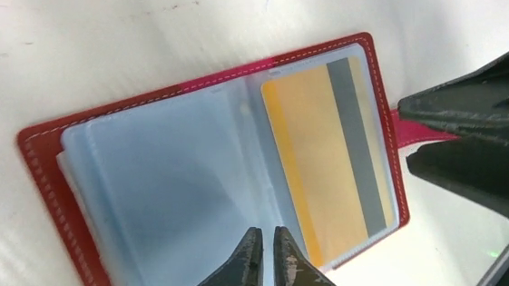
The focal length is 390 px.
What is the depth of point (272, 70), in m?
0.160
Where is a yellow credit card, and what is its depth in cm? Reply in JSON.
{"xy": [324, 117], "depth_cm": 17.2}
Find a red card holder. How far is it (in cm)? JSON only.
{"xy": [41, 147], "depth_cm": 12.7}
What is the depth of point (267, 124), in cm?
15.9
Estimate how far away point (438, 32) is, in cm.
21.7
